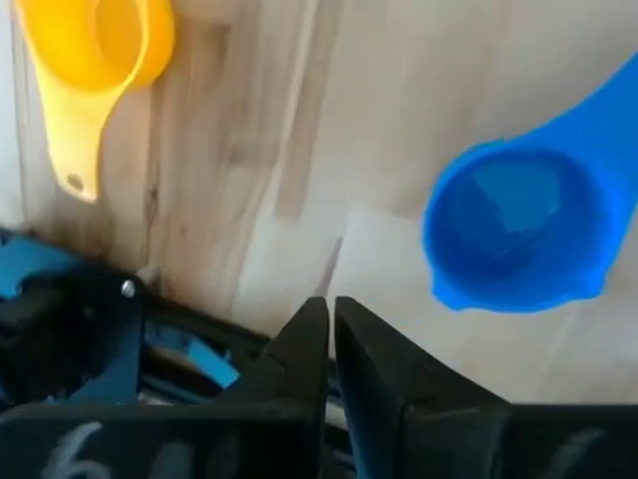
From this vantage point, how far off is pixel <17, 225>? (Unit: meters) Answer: 0.307 m or so.
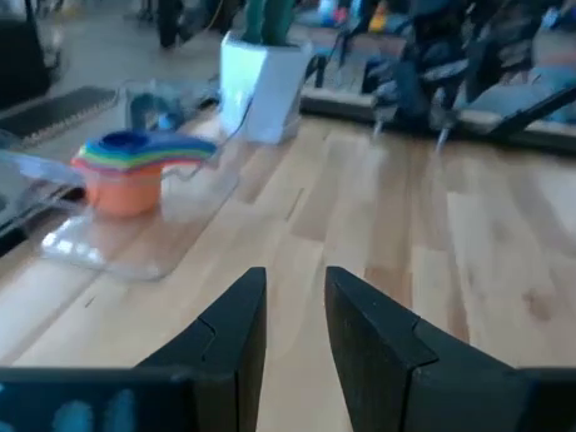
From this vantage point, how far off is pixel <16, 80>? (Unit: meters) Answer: 2.992 m or so.
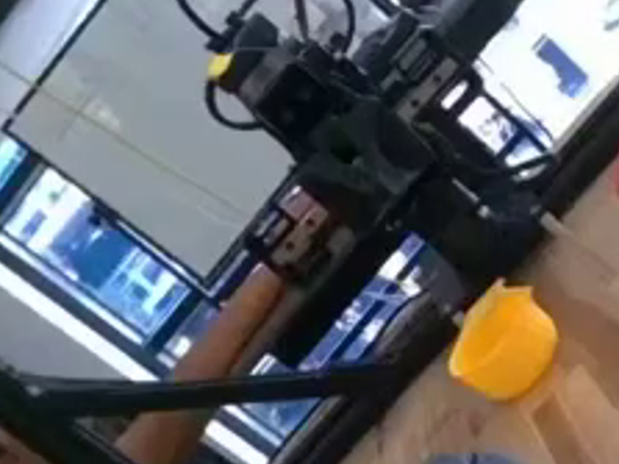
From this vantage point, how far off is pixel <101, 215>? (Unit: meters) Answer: 3.202 m or so.
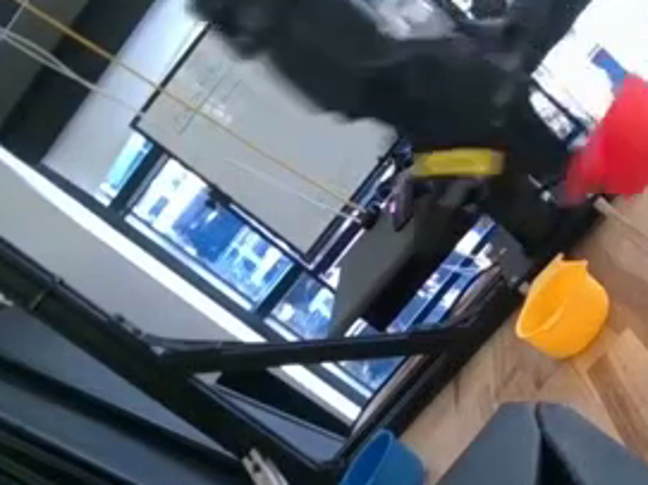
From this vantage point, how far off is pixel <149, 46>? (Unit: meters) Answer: 3.482 m or so.
